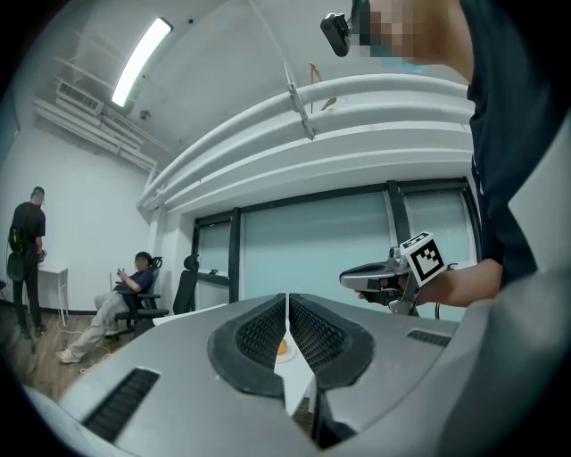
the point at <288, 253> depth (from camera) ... 137cm
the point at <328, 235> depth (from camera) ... 124cm
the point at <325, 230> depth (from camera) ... 126cm
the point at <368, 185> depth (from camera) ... 111cm
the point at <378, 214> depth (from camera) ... 108cm
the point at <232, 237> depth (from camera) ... 157cm
